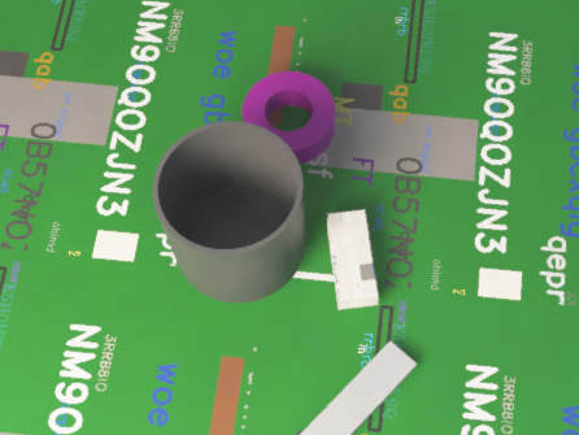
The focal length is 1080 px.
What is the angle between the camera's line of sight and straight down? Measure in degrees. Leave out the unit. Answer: 27
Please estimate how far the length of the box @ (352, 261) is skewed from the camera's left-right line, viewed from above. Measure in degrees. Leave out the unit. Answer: 84
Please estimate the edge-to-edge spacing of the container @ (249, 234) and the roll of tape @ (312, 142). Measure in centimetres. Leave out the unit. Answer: 1.9
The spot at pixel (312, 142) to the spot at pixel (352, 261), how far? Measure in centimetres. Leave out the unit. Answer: 8.9
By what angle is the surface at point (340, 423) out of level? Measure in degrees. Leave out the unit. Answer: 0
